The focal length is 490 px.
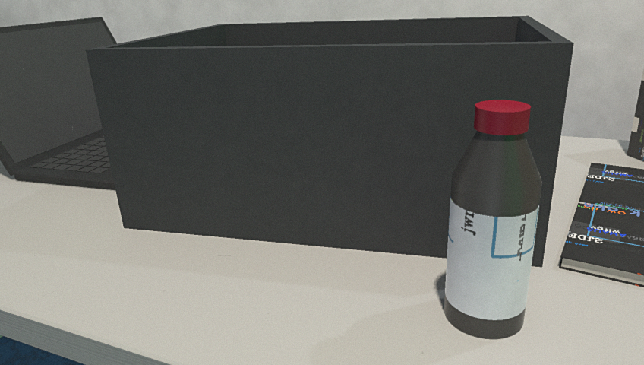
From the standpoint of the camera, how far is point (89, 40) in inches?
31.51

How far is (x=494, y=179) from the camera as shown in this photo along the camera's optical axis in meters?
0.278

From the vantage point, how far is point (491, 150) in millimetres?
279

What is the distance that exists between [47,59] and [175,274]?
1.618ft

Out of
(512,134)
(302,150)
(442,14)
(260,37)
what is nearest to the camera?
(512,134)

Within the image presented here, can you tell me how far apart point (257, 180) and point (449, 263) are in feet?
0.600

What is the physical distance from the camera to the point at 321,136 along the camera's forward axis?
39.5 cm

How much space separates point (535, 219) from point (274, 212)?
0.219 meters

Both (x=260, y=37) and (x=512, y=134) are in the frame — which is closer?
(x=512, y=134)

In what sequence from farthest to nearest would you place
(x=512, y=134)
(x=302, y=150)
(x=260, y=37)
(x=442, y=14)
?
(x=442, y=14) > (x=260, y=37) > (x=302, y=150) > (x=512, y=134)

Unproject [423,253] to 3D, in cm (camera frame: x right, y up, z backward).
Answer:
(8.4, -5.9, -41.0)

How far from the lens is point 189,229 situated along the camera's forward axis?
18.27 inches

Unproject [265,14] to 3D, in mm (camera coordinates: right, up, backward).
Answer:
(-118, 348, -1028)

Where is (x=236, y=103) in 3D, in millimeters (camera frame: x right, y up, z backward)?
(-70, 64, -404)

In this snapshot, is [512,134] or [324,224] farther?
[324,224]

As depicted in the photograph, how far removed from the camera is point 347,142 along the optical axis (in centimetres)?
39.1

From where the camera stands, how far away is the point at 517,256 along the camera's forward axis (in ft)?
0.959

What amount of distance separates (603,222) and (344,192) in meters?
0.229

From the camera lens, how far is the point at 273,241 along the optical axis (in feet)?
1.458

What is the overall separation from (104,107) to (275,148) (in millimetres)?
161

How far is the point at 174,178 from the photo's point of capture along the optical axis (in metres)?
0.447

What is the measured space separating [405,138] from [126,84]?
241 mm
